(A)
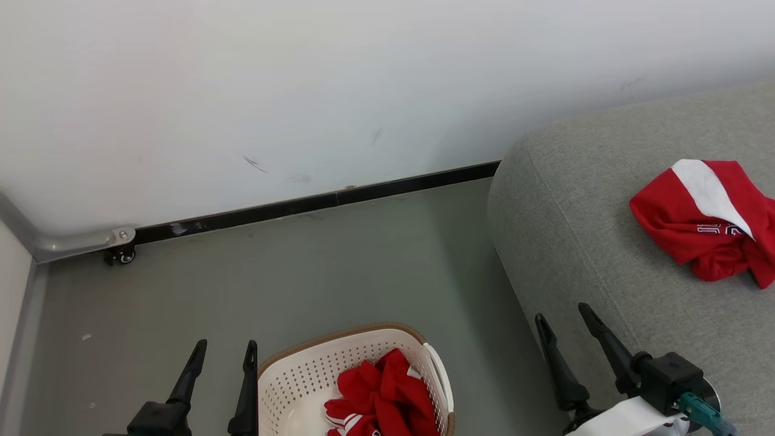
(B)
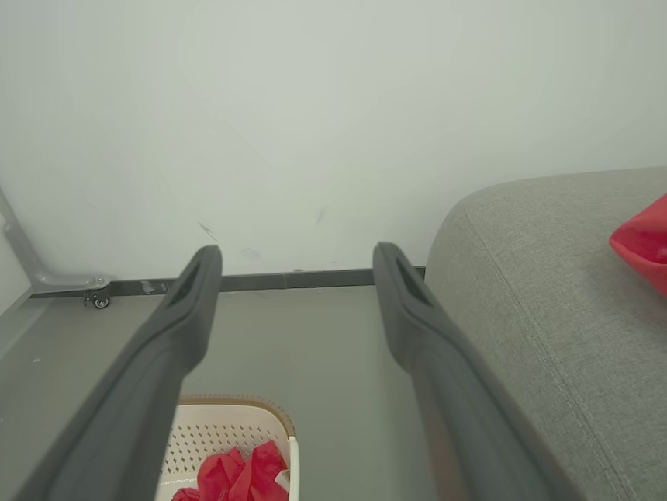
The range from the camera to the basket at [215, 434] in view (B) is 528 millimetres.
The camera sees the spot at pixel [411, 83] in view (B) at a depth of 686 millimetres.
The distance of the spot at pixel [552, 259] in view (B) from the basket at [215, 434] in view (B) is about 472 millimetres.
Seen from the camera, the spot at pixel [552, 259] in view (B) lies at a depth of 373 millimetres.
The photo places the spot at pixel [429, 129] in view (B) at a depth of 727 millimetres.
